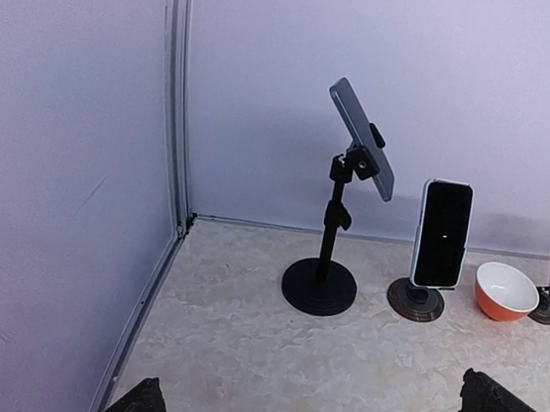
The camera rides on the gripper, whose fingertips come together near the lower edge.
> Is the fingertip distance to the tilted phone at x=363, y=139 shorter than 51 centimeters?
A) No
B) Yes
B) Yes
